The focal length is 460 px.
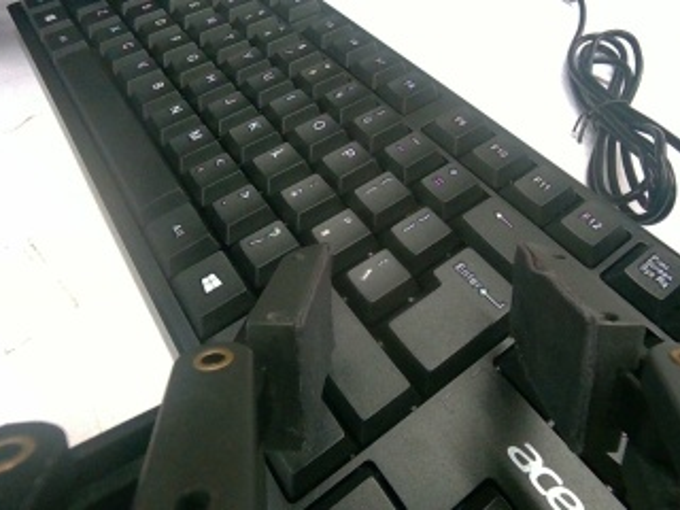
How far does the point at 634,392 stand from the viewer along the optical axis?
6.3cm

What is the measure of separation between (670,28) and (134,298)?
28.3 centimetres

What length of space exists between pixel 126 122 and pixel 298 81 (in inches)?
2.63

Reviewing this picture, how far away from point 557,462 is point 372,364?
47mm

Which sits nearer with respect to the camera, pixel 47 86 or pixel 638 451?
pixel 638 451

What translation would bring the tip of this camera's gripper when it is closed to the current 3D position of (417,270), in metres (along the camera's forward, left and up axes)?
(0.018, -0.003, 0.002)

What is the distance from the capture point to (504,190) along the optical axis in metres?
0.142

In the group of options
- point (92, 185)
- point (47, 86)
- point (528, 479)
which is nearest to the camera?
point (528, 479)

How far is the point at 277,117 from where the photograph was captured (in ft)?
0.563

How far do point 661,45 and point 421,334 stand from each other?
0.217m

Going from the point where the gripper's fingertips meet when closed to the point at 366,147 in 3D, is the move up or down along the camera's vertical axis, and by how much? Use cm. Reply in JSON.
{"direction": "up", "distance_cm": 4.4}

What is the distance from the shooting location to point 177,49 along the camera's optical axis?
8.03 inches

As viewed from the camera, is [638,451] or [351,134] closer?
[638,451]

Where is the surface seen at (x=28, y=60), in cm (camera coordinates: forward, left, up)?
(24.5, 15.5, 9.8)

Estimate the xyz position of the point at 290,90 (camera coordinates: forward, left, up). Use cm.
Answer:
(18.2, 1.9, 6.4)

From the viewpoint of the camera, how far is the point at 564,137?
0.184m

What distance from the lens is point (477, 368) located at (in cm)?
11.2

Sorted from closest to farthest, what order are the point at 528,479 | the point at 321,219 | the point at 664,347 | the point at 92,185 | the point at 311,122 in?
1. the point at 664,347
2. the point at 528,479
3. the point at 321,219
4. the point at 311,122
5. the point at 92,185

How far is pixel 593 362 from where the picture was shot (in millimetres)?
66

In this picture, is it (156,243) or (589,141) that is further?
(589,141)

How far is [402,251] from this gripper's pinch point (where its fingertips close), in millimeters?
22

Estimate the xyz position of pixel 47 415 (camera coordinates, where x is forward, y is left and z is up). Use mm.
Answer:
(134, 80, -44)

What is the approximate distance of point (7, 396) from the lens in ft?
0.456

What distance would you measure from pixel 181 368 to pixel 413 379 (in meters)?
0.063

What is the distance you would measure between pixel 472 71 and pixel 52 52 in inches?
7.48

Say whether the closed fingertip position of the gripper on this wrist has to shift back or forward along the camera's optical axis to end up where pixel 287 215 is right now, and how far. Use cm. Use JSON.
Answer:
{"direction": "forward", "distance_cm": 3.5}

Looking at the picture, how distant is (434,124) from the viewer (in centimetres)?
16.0
